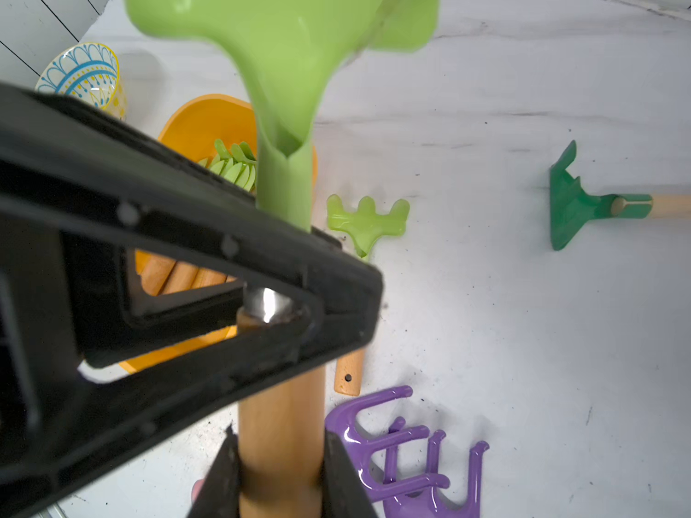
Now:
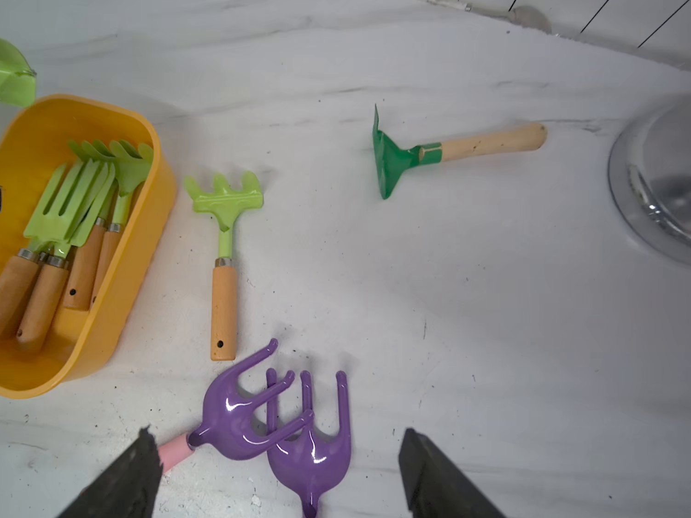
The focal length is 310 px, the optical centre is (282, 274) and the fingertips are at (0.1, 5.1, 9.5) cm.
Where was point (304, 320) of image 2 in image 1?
[438, 369]
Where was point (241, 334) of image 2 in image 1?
[365, 368]
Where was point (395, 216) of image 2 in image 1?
[568, 272]
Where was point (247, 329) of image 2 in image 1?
[371, 364]
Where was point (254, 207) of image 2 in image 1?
[393, 233]
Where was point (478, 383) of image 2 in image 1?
[655, 497]
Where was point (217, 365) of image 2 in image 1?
[339, 397]
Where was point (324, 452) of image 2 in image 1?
out of view
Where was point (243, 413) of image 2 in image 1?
[359, 452]
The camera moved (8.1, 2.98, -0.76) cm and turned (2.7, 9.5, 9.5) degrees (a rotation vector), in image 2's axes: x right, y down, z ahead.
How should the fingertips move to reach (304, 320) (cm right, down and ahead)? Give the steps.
In image 1: (438, 369)
Lens distortion: small
Corrected for the turn = (438, 369) rotated by (-2.7, -9.5, -9.5) degrees = (393, 356)
Disparity in x = 393 - 304 = 89 px
Pixels from centre = 393 - 282 = 111 px
Depth = (focal length * move right - pixels from centre * move ahead) / disparity = (310 * 8.1 - 111 * (-0.76)) / 89 = (2511 - (-84.36)) / 89 = 2595.36 / 89 = 29.2 cm
Right of the camera ≈ 2.0 cm
Down from the camera ≈ 4.0 cm
From the fingertips = (right, down, depth) - fingertips = (2.0, 4.0, 29.2) - (0.1, 5.1, 9.5) = (1.9, -1.1, 19.7) cm
Between the fingers? no
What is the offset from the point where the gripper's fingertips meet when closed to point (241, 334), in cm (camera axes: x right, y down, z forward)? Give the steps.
In image 1: (365, 368)
Lens distortion: small
Corrected for the turn = (365, 368) rotated by (-2.7, -9.5, -9.5) degrees = (328, 370)
Disparity in x = 328 - 241 = 87 px
Pixels from centre = 328 - 282 = 46 px
Depth = (focal length * move right - pixels from centre * move ahead) / disparity = (310 * 8.1 - 46 * (-0.76)) / 87 = (2511 - (-34.96)) / 87 = 2545.96 / 87 = 29.3 cm
Right of the camera ≈ -3.9 cm
Down from the camera ≈ 5.2 cm
From the fingertips = (right, down, depth) - fingertips = (-3.9, 5.2, 29.3) - (0.1, 5.1, 9.5) = (-4.0, 0.1, 19.8) cm
Between the fingers? no
